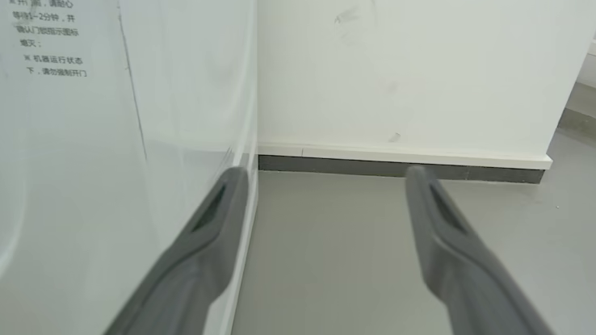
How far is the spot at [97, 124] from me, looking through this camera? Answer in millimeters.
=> Depth: 222 mm.
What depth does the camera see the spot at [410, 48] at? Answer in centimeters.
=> It's 79.8 cm away.
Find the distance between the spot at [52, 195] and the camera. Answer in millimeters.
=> I'd say 251 mm.
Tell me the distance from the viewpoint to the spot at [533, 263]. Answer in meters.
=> Somewhere near 0.747 m.
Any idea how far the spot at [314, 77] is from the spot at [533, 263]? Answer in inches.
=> The distance is about 22.6 in.
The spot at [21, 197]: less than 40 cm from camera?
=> Yes.
